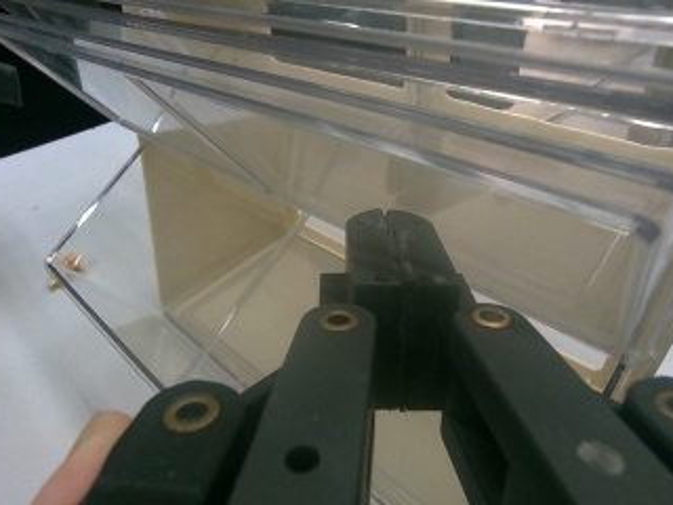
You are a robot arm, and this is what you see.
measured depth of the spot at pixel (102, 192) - 0.457 m.
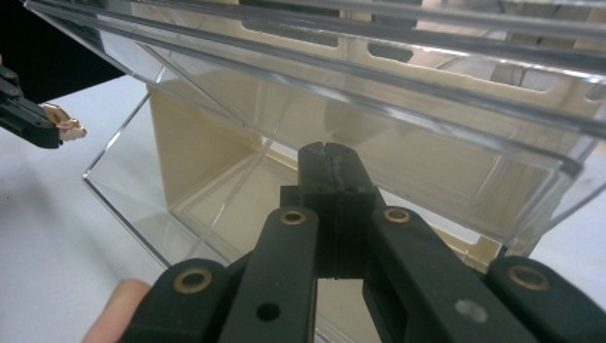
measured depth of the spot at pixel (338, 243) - 0.086 m.
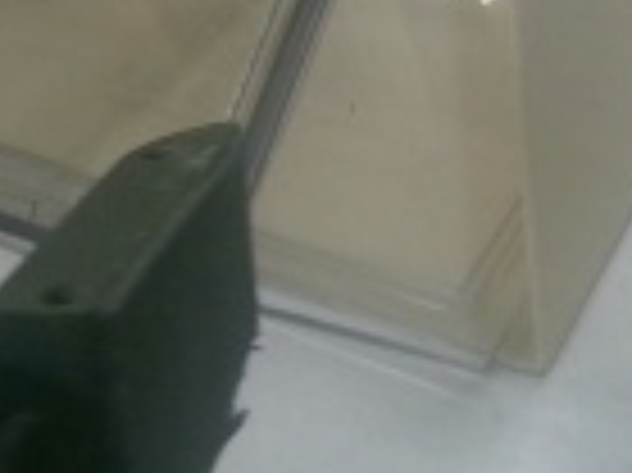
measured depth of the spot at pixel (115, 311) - 0.074 m.
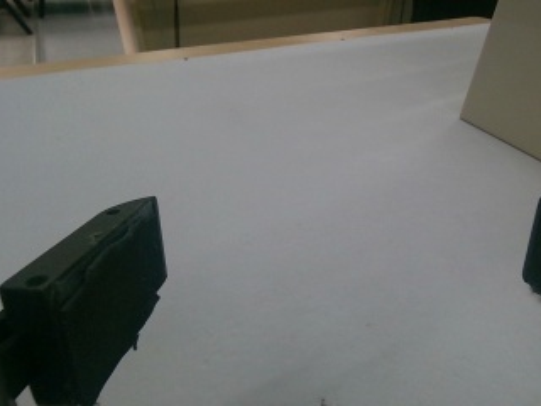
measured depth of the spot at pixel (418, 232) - 0.196 m.
